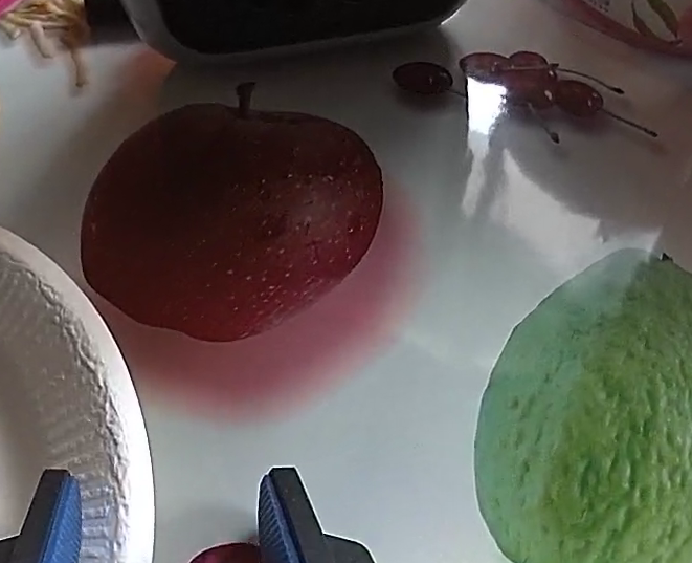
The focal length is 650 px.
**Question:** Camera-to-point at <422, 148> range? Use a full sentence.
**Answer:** In this image, the depth of the point at <422, 148> is roughly 18.3 cm.

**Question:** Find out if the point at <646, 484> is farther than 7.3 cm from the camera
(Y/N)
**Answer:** Y

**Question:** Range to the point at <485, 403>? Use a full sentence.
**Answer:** The point at <485, 403> sits 14.2 cm from the camera.

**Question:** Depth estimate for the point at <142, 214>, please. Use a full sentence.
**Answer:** The depth of the point at <142, 214> is 17.2 cm.

